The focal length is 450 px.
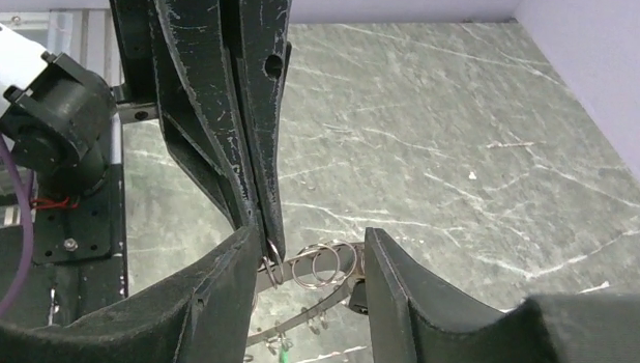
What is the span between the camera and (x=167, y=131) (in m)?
0.208

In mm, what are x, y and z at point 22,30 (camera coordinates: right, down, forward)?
(-404, -204, 611)

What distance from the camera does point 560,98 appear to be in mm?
733

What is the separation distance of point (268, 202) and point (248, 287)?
0.058m

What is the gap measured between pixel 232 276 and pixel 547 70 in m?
0.814

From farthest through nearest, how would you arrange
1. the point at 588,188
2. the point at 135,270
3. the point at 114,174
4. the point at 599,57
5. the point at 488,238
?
the point at 599,57 → the point at 588,188 → the point at 488,238 → the point at 114,174 → the point at 135,270

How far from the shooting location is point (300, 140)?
586 mm

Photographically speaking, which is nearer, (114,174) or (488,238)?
(114,174)

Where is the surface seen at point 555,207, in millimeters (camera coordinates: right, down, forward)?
(317, 36, 596)

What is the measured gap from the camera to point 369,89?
663 mm

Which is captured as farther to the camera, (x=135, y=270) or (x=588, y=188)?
(x=588, y=188)

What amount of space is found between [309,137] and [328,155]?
0.037m

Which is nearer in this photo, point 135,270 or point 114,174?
point 135,270

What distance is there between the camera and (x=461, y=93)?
2.283 ft

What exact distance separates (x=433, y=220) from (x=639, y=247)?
0.289 meters

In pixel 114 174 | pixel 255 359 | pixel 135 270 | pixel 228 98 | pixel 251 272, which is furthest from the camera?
pixel 114 174

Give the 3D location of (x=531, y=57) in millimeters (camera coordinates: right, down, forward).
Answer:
(376, -220, 787)

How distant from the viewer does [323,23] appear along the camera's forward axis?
766 mm

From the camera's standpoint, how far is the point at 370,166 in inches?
22.89

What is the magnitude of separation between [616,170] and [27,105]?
741mm

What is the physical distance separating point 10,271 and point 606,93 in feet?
2.708

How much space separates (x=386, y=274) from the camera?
9.8 centimetres

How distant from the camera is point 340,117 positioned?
2.037ft
